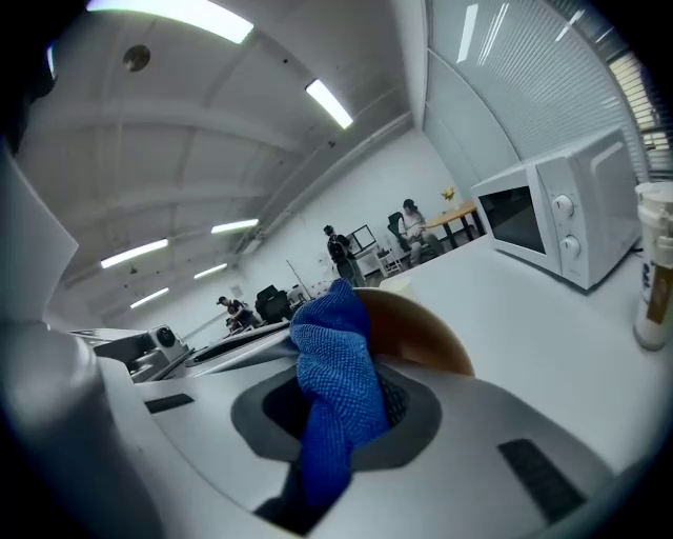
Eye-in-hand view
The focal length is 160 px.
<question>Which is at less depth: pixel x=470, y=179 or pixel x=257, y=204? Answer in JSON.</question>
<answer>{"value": "pixel x=470, y=179"}</answer>
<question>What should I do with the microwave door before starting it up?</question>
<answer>Close it fully.</answer>
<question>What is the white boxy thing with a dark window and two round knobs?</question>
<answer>A microwave oven.</answer>
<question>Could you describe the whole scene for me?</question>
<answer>This is a wide, fisheye view of a bright white room with long ceiling lights, seen from just above a gripper or robot part. Some items sit on a white surface close to the camera. A few people are in the background, near some chairs and a wooden table.</answer>
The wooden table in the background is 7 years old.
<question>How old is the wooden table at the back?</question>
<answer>7 years old.</answer>
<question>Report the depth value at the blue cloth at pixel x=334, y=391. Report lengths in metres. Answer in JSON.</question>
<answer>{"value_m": 0.06}</answer>
